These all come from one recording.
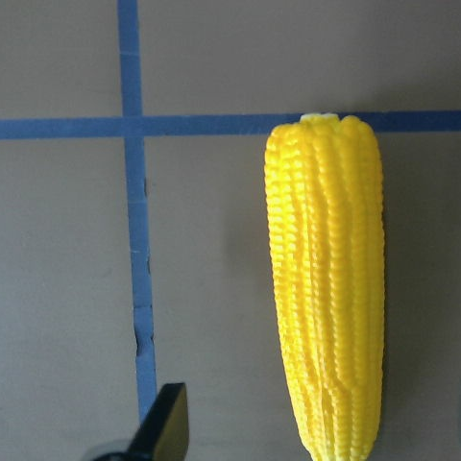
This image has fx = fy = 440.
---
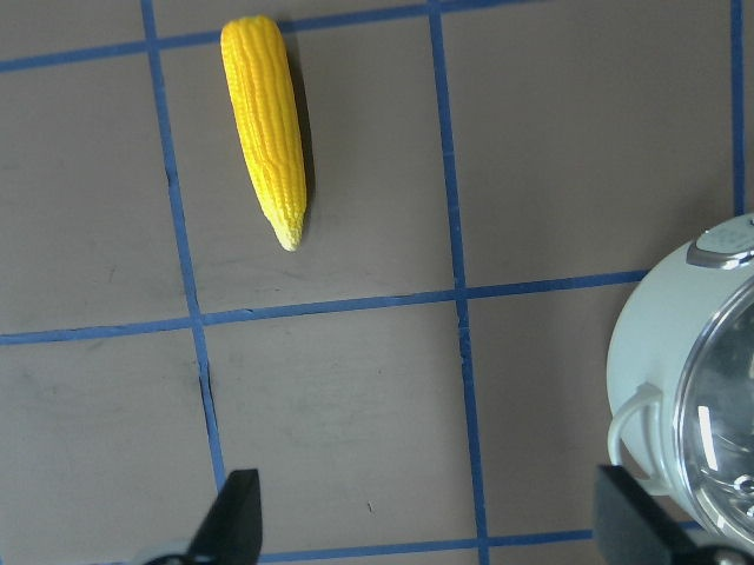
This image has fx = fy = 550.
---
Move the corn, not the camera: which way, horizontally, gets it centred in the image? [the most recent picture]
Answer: right
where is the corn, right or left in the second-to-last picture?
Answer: right
